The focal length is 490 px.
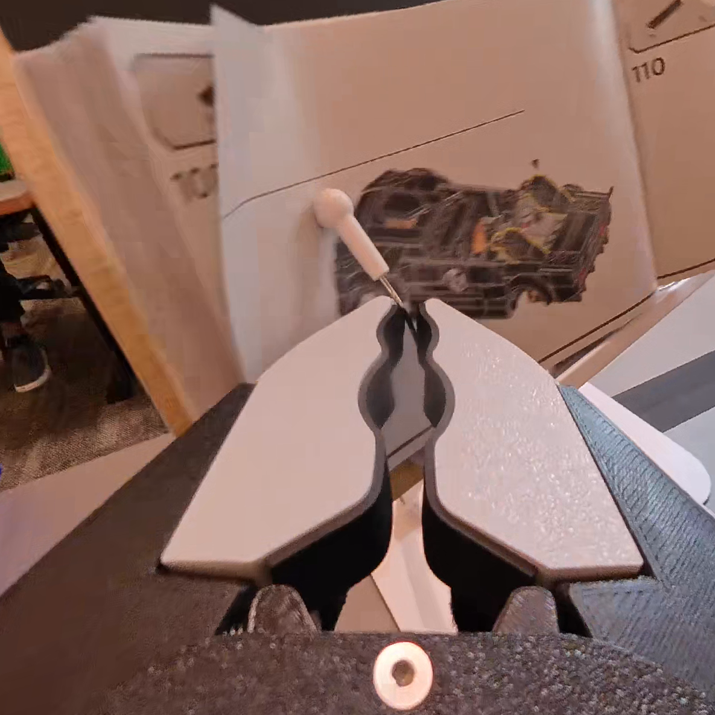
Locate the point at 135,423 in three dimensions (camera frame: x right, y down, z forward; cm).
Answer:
(-67.8, 20.2, 162.2)

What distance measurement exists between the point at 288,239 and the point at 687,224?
0.560 ft

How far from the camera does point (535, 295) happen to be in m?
0.163

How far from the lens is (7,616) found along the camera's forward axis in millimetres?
311

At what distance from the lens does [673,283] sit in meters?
0.198

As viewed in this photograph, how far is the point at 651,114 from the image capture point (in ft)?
0.561

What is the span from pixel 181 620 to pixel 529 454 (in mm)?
54

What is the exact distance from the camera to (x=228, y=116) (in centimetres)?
11.2

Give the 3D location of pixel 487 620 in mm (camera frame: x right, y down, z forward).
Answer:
(71, 139, 257)

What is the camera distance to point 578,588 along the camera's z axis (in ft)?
0.196

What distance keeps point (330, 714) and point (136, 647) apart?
24 millimetres

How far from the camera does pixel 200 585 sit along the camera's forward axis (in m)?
0.064

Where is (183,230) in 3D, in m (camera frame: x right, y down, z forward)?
(-0.039, -0.029, 0.115)

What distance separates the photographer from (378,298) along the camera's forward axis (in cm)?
12.4

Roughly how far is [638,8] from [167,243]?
18.3 cm

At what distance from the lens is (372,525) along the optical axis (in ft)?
0.235
